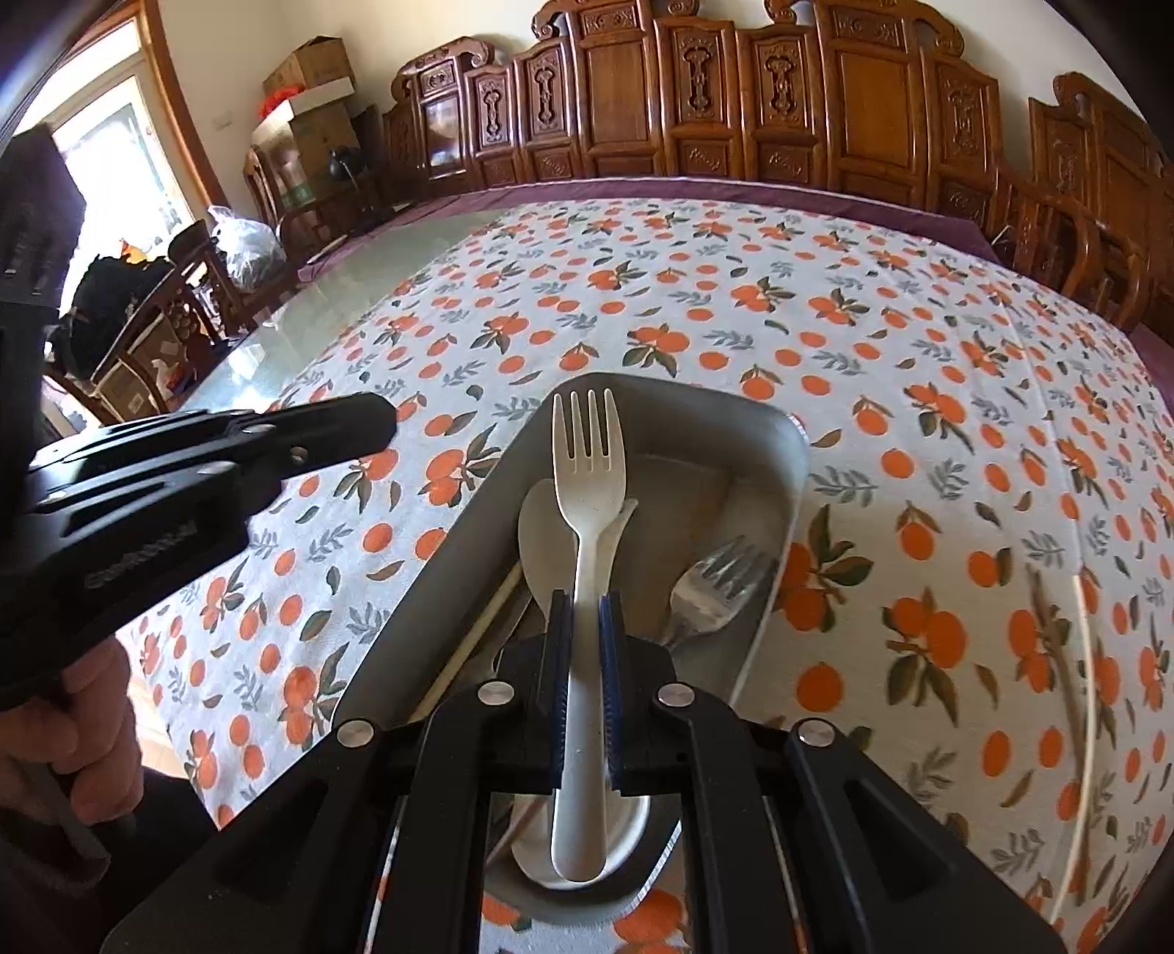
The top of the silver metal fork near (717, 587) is 1.9 centimetres above the work surface.
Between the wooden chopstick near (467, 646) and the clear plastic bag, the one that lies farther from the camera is the clear plastic bag.
